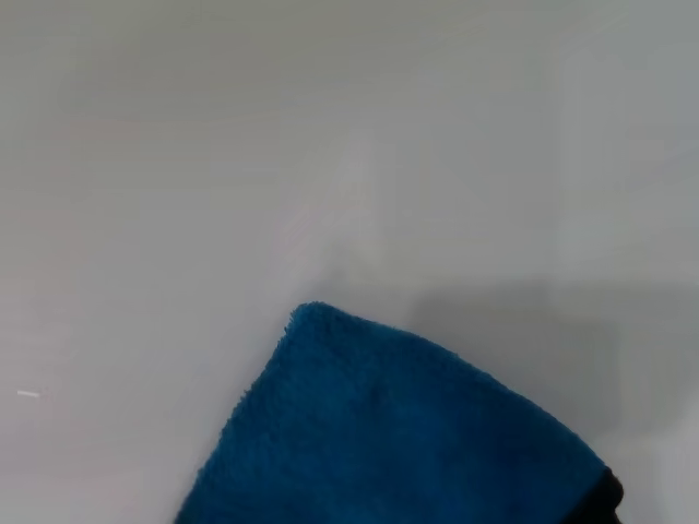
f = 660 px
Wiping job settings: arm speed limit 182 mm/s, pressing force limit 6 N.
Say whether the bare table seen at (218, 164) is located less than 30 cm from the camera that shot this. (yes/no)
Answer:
yes
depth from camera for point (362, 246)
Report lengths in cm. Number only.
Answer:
20.6
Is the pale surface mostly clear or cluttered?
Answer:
Mostly clear
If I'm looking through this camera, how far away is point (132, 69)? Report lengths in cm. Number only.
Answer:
19.8
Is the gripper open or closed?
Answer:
I can't tell, because no gripper fingers can be clearly made out in this view.
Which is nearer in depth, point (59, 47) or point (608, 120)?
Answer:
point (59, 47)
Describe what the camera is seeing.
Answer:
A fuzzy blue cloth-like item with a dark edge at its right corner comes in from the bottom of the view. The rest is a smooth, pale grey surface with soft shadows and reflections, plus a small white mark at the left.
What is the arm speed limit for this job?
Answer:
182 mm/s
